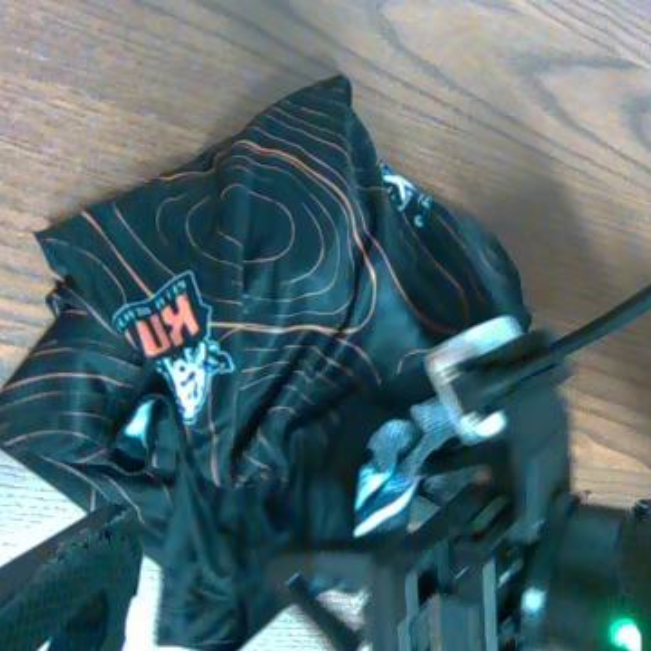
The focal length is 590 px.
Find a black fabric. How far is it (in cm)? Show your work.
Pixel: (273, 273)
Endpoints: (74, 500), (413, 184)
Size in pixels = sqrt((413 - 74)^2 + (500 - 184)^2) = 463 px
True size ≈ 23.1 cm
Depth = focal length * true size / size in pixels = 590 * 23.1 / 463 = 29.4 cm
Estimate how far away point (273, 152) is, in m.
0.279
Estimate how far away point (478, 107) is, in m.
0.371
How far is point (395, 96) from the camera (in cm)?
35.0
